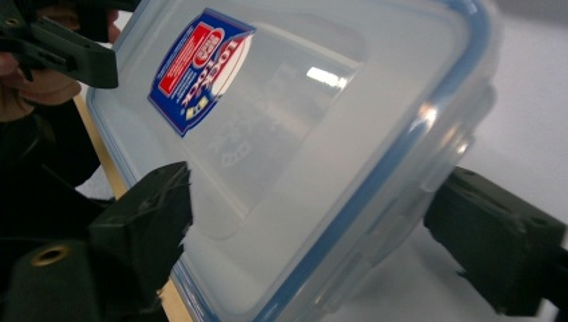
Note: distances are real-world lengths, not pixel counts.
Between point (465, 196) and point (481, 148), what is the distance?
0.06m

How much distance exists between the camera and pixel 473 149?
12.6 centimetres

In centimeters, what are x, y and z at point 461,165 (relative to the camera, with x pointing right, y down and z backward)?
(7.8, 0.2, -12.6)

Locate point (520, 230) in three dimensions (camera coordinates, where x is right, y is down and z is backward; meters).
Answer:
(0.050, 0.015, -0.061)

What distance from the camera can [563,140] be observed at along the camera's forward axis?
0.11 metres

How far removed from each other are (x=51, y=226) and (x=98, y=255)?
44.3 cm

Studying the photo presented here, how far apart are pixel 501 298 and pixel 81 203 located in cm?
49.4

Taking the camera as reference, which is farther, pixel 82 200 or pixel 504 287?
pixel 82 200

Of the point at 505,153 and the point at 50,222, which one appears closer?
the point at 505,153

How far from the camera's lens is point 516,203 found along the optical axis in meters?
0.07

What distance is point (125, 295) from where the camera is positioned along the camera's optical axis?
0.212 feet

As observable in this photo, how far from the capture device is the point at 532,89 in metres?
0.12

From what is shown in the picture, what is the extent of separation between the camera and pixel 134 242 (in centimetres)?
6.1

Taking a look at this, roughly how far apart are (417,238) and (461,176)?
0.174 ft

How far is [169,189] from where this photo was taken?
76mm

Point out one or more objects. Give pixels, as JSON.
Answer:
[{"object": "container", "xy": [302, 113]}]

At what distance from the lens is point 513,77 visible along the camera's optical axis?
0.13 m

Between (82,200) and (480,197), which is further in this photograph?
(82,200)
